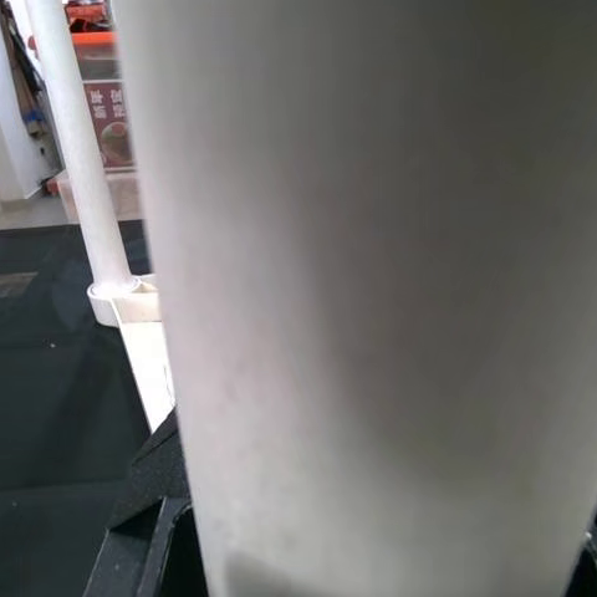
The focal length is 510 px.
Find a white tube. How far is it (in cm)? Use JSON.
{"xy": [112, 276], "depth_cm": 53.8}
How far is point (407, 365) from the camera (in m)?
0.047
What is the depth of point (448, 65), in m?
0.038
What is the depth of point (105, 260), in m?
0.531
